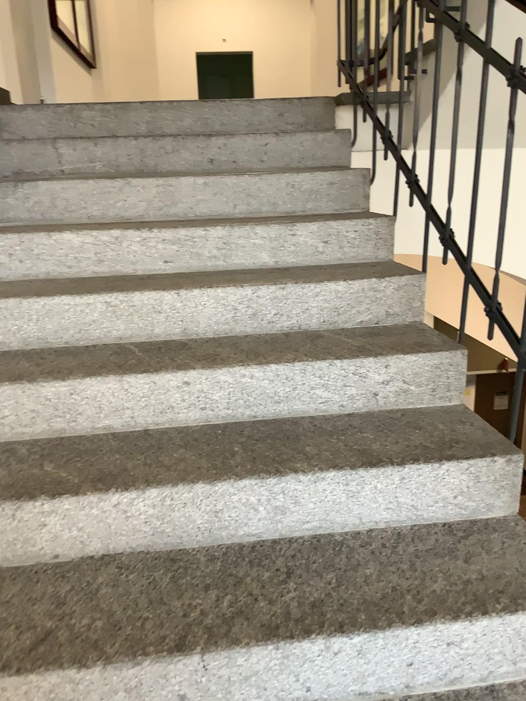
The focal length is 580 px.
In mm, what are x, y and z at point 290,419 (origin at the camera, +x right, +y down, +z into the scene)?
(76, 203, 1554)

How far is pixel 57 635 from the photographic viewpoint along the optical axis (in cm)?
103

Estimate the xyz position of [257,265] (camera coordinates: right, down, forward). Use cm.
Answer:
(-1, -26, 198)

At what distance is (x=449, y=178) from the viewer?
222 centimetres

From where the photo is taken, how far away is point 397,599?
43.9 inches

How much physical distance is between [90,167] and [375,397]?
154 centimetres

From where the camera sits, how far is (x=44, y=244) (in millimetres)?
1979

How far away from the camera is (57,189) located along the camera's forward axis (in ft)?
7.20

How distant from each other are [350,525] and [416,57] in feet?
6.93

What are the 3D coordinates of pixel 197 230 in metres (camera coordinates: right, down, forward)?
(-0.23, -0.41, 2.11)

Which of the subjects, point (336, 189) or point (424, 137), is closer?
point (336, 189)

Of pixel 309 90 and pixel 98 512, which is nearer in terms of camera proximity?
pixel 98 512

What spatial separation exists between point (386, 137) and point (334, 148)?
60cm

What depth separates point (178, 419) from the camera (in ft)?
4.93

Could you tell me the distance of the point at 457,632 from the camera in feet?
3.57

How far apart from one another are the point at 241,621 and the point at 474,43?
153 centimetres

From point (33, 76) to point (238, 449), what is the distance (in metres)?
2.64

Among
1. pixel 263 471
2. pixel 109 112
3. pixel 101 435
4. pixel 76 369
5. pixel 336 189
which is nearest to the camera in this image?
pixel 263 471

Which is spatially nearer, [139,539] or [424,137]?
[139,539]

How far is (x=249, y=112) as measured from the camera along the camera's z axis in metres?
2.80

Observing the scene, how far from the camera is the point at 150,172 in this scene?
7.79 ft

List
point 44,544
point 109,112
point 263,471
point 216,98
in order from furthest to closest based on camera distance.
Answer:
point 216,98
point 109,112
point 263,471
point 44,544

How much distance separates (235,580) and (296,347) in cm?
68
